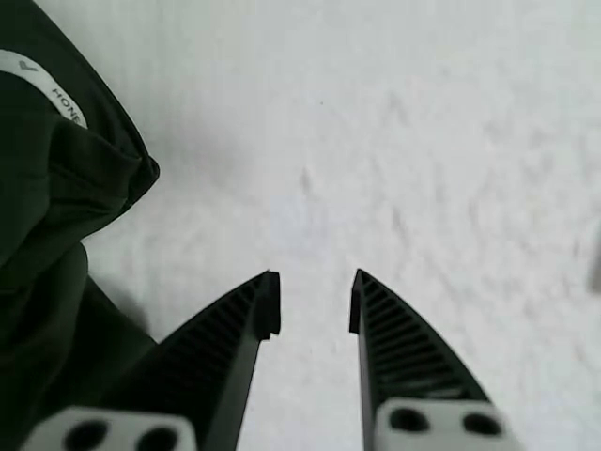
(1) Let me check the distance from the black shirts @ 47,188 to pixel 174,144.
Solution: The segment joining the black shirts @ 47,188 and pixel 174,144 has a length of 1.9 inches.
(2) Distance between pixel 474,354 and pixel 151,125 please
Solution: The 3D distance between pixel 474,354 and pixel 151,125 comes to 6.7 inches.
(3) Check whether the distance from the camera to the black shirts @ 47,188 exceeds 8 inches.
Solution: nope
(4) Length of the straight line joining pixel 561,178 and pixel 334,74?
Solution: Measured point to point, pixel 561,178 and pixel 334,74 are 3.9 inches apart.
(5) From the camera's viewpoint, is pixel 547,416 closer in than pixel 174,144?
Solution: nope
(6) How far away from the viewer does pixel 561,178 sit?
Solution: The camera depth at pixel 561,178 is 6.6 inches.
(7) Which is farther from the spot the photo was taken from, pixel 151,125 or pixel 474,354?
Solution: Of pixel 151,125 and pixel 474,354, the one farther from the camera is pixel 474,354.
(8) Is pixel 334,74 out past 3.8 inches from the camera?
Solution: yep
